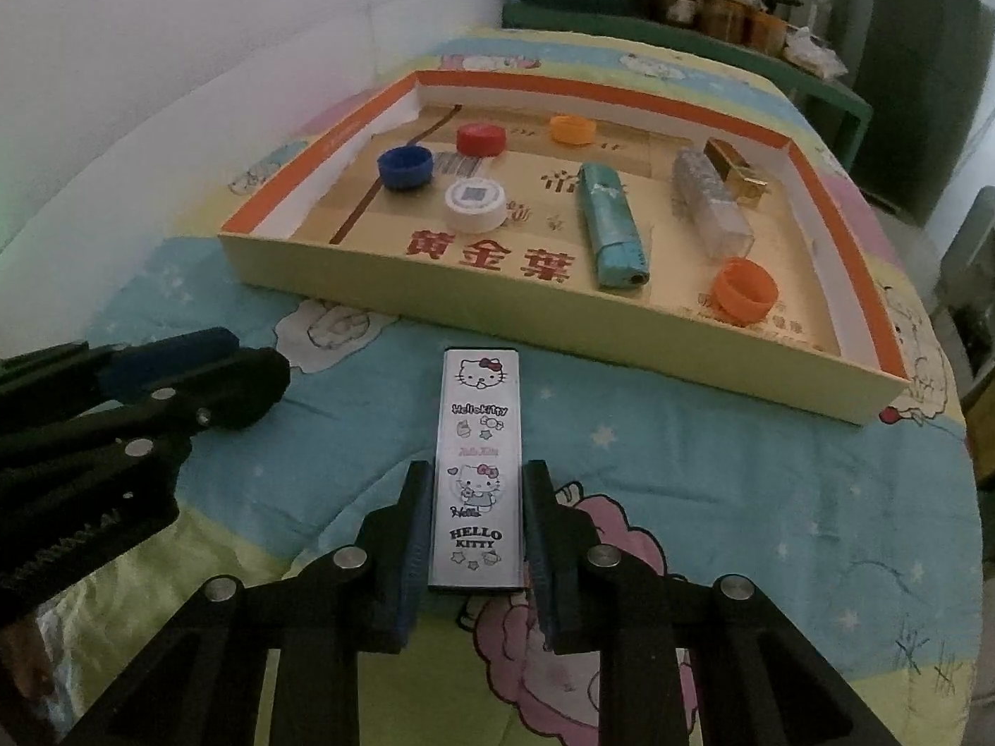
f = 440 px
> I want to know how far the white box is from the camera.
A. 0.07 m
B. 0.04 m
C. 0.03 m
D. 0.11 m
D
> How far are the white box located at (x=479, y=544) and the orange cap located at (x=745, y=290) from each other?
A. 0.09 m
B. 0.16 m
B
> What's the distance to the orange cap located at (x=745, y=290) from the camera position?
A. 0.17 m
B. 0.25 m
A
